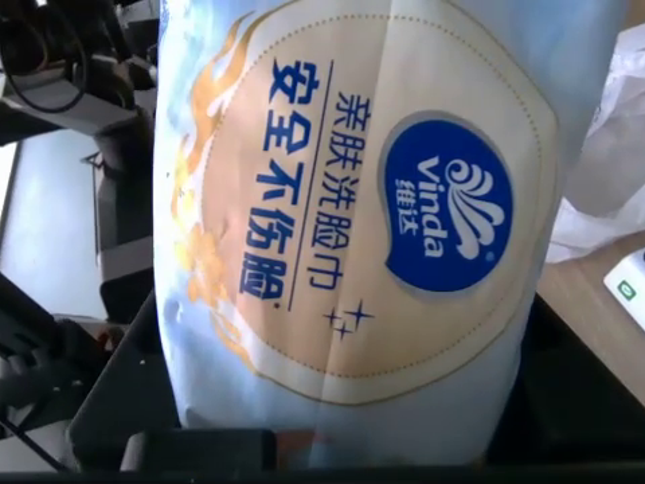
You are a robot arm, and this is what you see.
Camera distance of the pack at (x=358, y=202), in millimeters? About 62 mm.
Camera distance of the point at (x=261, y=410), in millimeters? About 67 mm.
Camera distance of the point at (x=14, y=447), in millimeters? About 383 mm.
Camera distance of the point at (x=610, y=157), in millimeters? About 570 mm.
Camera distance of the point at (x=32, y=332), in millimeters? About 335 mm.
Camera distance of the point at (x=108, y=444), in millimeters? About 66 mm.
